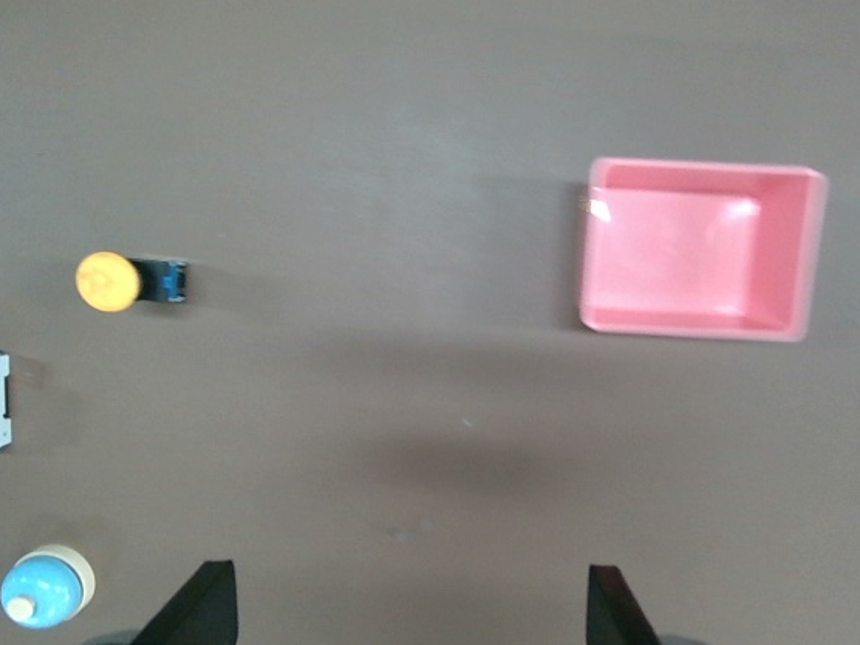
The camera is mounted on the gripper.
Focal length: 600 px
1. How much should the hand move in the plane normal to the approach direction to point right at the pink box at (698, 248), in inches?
7.8 in right and 4.4 in up
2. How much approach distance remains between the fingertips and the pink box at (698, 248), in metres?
around 0.303 m
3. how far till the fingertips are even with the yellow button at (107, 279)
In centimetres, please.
around 23.4 cm
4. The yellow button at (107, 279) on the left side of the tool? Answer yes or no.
yes
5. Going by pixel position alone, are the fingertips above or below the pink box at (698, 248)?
below
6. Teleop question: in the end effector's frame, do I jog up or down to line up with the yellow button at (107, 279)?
up
